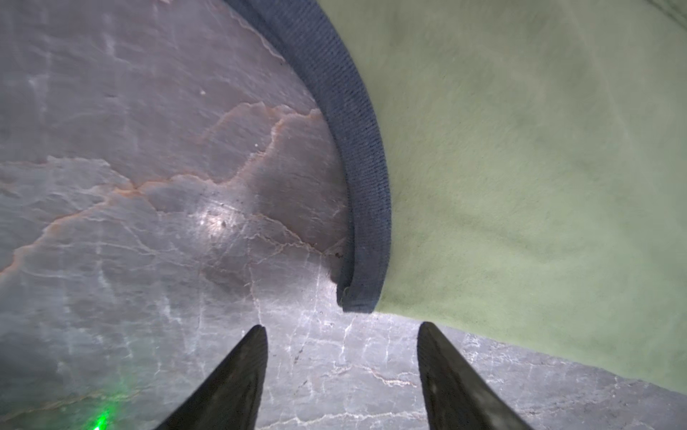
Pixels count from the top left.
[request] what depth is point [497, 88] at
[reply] It's roughly 108 millimetres from the lens.
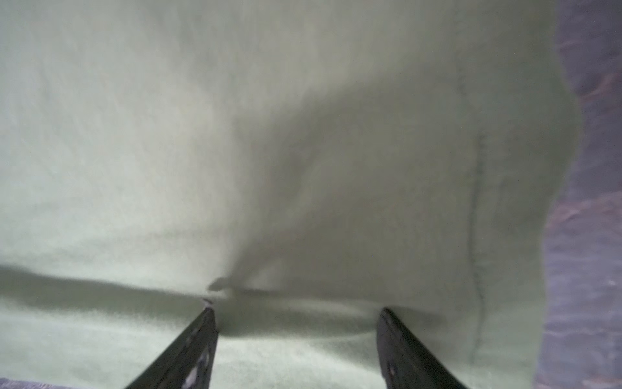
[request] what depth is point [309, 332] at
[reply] It's roughly 101 millimetres from the lens.
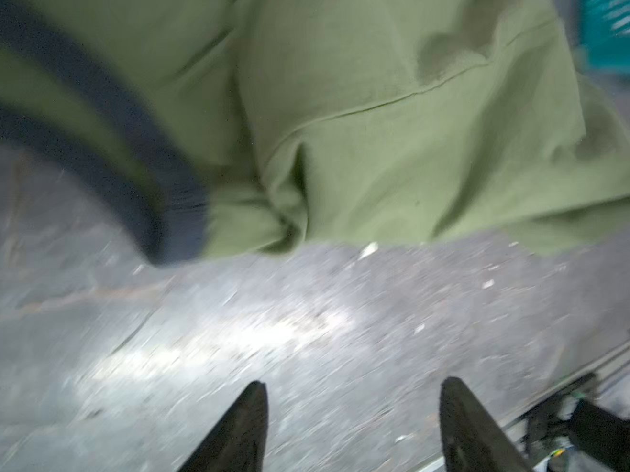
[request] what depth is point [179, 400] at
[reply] It's roughly 199 millimetres from the lens.
